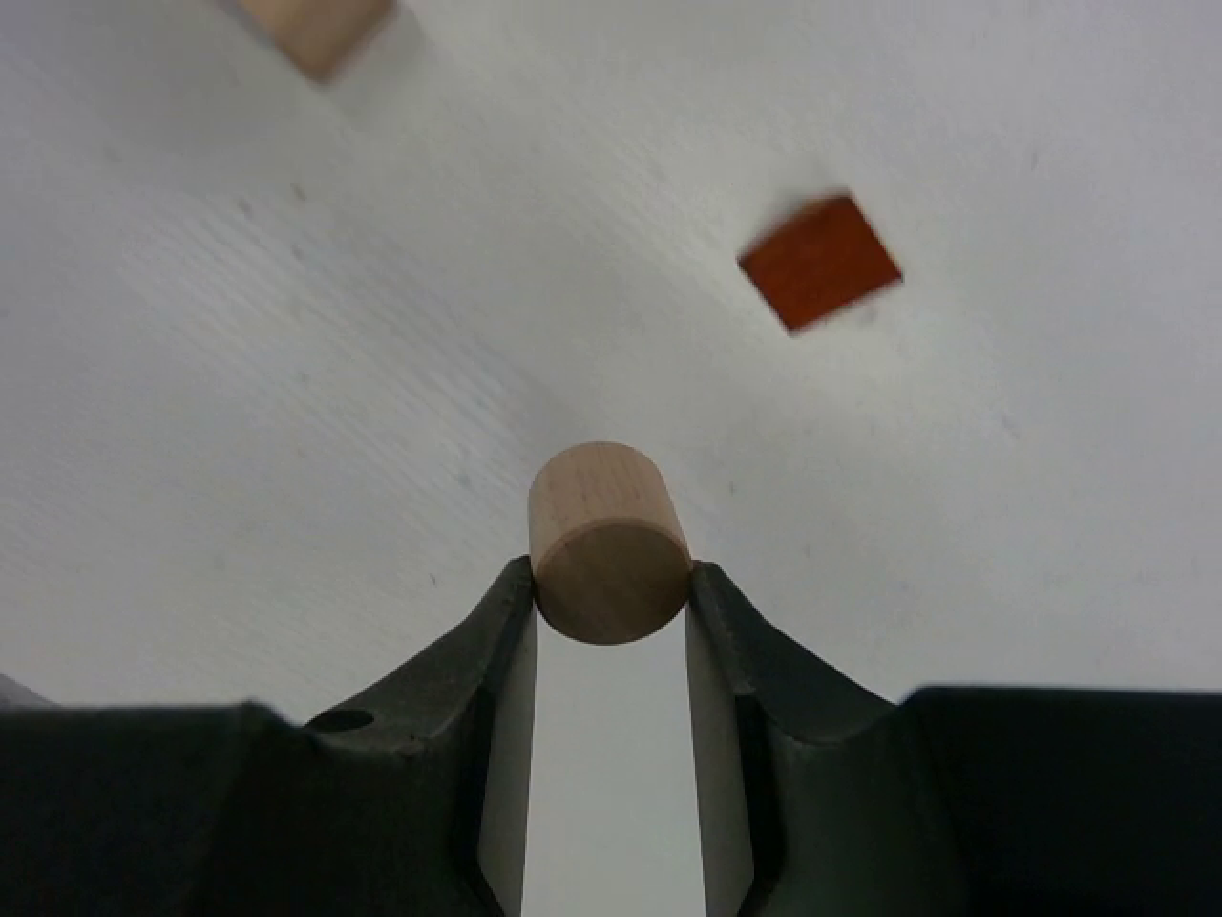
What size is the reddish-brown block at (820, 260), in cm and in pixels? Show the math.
Actual size: about 3.7 cm
Endpoints: (762, 299), (873, 227)
Size in the image = sqrt((873 - 762)^2 + (299 - 227)^2) = 132 px
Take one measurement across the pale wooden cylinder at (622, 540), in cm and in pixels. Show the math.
Actual size: about 2.7 cm
Endpoints: (532, 555), (683, 531)
Size in the image = sqrt((683 - 532)^2 + (555 - 531)^2) = 153 px
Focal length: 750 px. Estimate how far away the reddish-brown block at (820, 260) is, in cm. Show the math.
Distance = focal length * actual size / size in the image = 750 * 3.7 / 132 = 21.0 cm
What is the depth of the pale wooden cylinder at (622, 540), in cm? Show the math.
Distance = focal length * actual size / size in the image = 750 * 2.7 / 153 = 13.2 cm
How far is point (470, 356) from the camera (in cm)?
22.1
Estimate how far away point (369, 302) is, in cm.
21.5
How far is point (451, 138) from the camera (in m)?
0.20
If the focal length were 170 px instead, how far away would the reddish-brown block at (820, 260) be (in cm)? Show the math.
Distance = focal length * actual size / size in the image = 170 * 3.7 / 132 = 4.8 cm
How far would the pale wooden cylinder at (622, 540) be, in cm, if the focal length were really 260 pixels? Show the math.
Distance = focal length * actual size / size in the image = 260 * 2.7 / 153 = 4.6 cm
